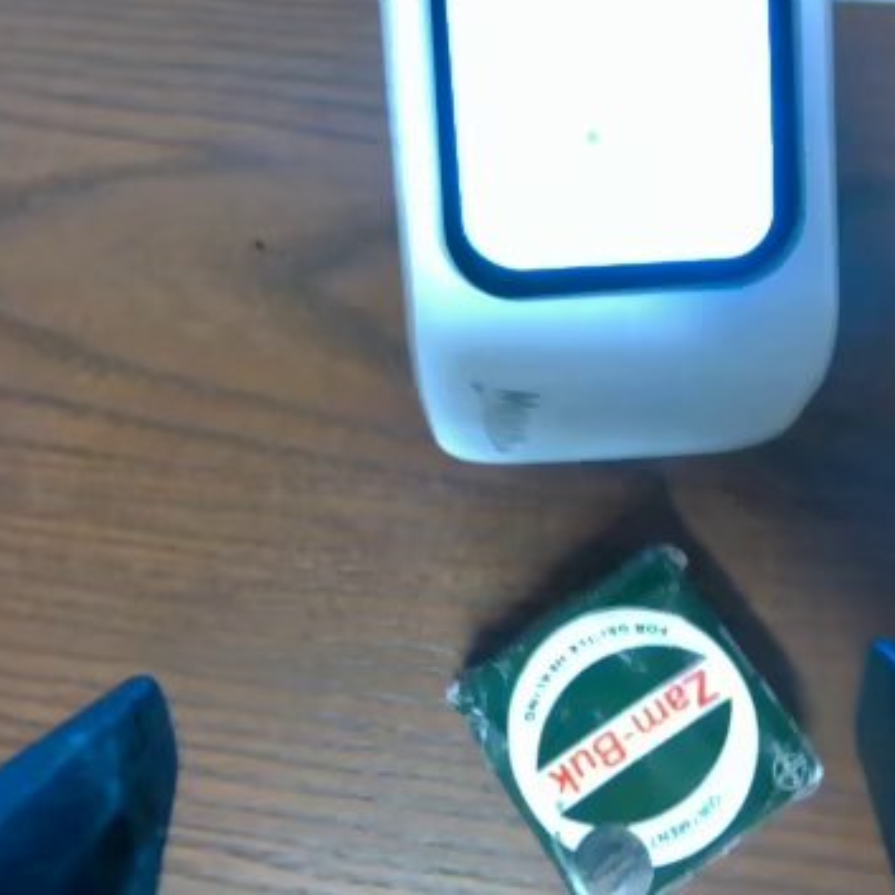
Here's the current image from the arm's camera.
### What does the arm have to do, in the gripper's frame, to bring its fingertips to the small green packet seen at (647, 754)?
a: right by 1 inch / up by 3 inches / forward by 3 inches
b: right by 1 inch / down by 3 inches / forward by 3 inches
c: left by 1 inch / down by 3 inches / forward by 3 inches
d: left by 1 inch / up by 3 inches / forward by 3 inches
b

